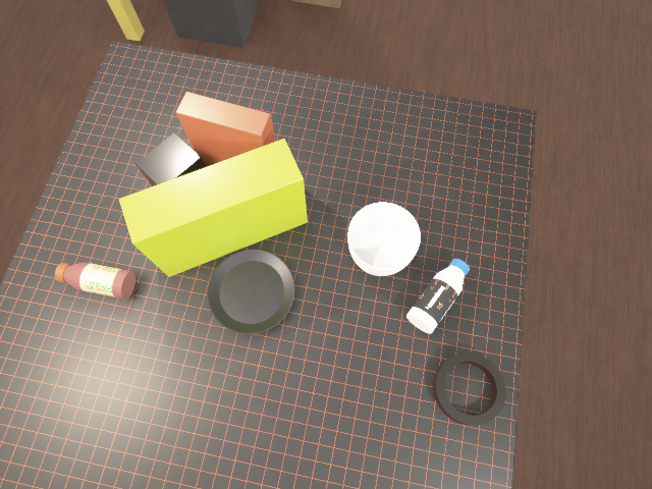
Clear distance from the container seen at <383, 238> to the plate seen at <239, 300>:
10.0 centimetres
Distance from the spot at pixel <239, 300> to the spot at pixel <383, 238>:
25.7 centimetres
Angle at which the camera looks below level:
70 degrees
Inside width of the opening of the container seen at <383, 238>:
11.0 centimetres
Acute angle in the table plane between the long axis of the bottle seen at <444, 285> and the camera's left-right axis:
52 degrees
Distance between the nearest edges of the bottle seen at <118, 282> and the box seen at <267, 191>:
4.6 centimetres
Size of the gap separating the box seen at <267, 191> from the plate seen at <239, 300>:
0.7 centimetres
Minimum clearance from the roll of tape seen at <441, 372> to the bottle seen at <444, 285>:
4.4 centimetres
